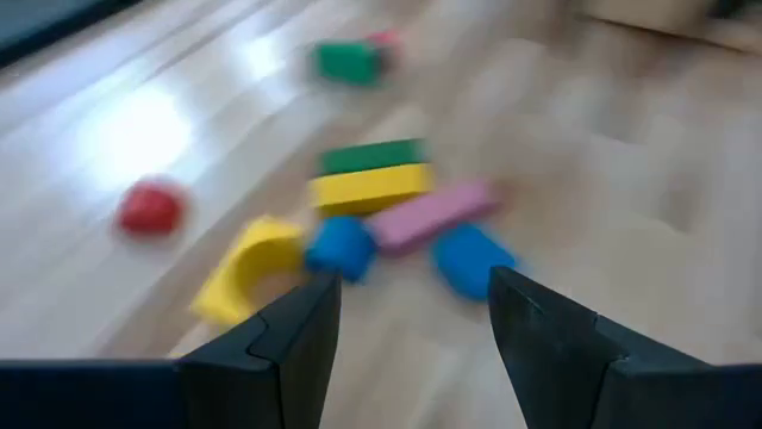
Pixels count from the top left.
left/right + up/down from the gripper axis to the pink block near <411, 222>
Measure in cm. You'd move 0.7 centimeters right and 2.9 centimeters down.
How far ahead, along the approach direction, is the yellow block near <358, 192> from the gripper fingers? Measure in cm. Estimated 14.7 centimeters.
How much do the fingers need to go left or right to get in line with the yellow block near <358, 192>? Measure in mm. Estimate: 27 millimeters left.
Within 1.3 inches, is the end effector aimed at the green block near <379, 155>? yes
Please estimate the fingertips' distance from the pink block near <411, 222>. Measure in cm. About 13.1 centimeters from the pink block near <411, 222>.
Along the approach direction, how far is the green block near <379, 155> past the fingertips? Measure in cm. That'd be 17.6 centimeters.
